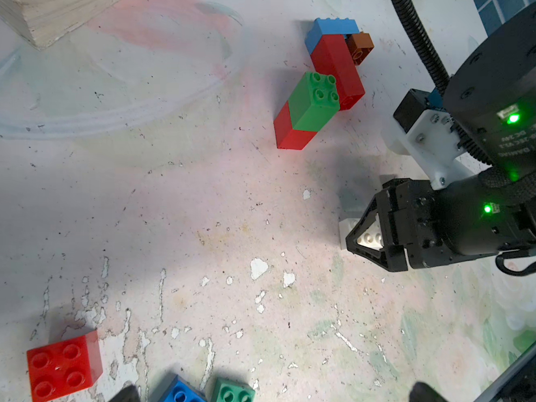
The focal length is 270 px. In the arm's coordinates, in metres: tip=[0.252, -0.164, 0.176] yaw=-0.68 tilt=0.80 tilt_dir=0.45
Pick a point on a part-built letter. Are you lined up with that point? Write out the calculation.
Part-built letter: at (319, 85)
Where the gripper would land, going straight down: (200, 336)
Offset right in the picture ~ 0.082 m
Offset up in the picture ~ 0.208 m
Picture right, in the arm's axes = (cos(yaw), sin(yaw)) = (cos(-0.68), sin(-0.68)) = (0.778, -0.629)
Picture up, in the arm's axes = (-sin(yaw), cos(yaw)) = (0.629, 0.778)
Move = offset right * picture right + offset up * picture up = 0.082 * (0.778, -0.629) + 0.208 * (0.629, 0.778) = (0.195, 0.110) m
Target = tip + move = (0.252, -0.164) + (0.195, 0.110) = (0.447, -0.054) m
Length of the move = sqrt(0.195**2 + 0.110**2) = 0.224 m
Lined up (within 0.02 m)? 0.224 >= 0.02, so no
